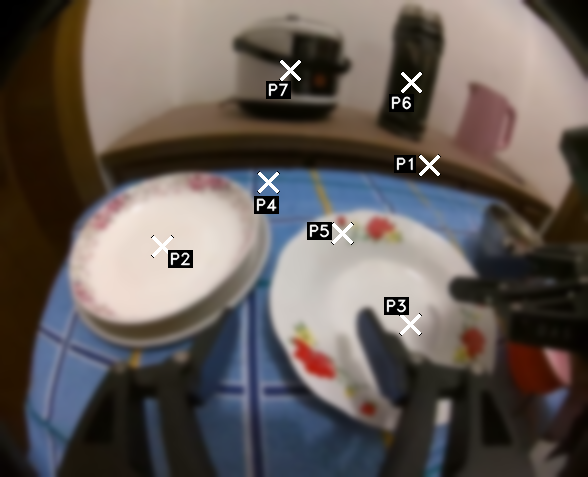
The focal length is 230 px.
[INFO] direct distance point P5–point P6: 14.8 in
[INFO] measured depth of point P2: 6.9 in
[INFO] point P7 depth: 10.4 in
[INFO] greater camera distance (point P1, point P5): point P1
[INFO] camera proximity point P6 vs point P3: point P3
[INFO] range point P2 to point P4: 5.7 in
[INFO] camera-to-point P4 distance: 10.2 in
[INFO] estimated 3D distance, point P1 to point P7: 11.2 in
